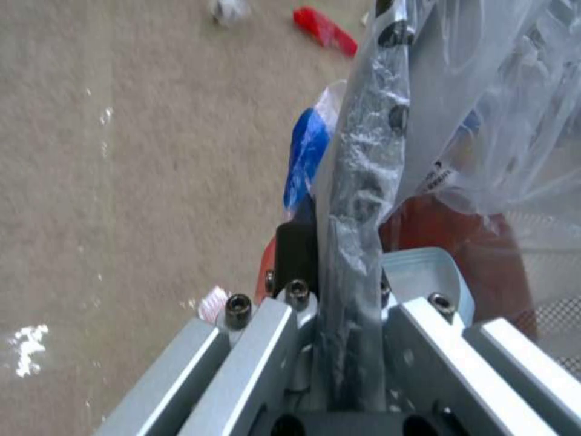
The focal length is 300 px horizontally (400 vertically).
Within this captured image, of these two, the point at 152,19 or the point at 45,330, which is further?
the point at 152,19

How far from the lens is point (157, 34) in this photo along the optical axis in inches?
24.15

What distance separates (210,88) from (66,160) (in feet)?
0.92

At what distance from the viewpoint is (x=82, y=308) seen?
0.39m

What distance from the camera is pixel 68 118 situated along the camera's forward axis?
18.56 inches

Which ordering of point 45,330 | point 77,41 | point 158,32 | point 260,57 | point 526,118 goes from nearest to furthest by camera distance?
1. point 526,118
2. point 45,330
3. point 77,41
4. point 158,32
5. point 260,57

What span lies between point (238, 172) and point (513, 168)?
1.533 feet

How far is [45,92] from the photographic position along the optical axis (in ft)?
1.55

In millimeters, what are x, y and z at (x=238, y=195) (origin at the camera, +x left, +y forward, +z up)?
(98, 550, 32)

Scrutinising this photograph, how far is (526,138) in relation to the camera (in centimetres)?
15.5

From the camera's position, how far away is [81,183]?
0.44 metres

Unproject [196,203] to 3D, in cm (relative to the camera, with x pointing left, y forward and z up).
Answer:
(16.3, 51.0, 2.0)

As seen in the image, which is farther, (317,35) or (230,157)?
(317,35)

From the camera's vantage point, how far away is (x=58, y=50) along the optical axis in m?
0.51

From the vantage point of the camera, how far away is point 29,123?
0.44 metres

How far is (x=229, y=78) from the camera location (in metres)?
0.65

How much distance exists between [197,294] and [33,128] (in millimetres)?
313

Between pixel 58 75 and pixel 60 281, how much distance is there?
0.28m

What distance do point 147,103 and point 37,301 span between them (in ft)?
0.98

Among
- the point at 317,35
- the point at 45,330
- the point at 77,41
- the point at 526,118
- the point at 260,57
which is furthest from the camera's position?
the point at 317,35

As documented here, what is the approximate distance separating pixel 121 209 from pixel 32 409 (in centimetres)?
21.3

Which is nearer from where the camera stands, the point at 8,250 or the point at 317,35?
the point at 8,250

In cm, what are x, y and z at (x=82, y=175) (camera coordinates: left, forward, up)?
(31.9, 44.8, 4.9)
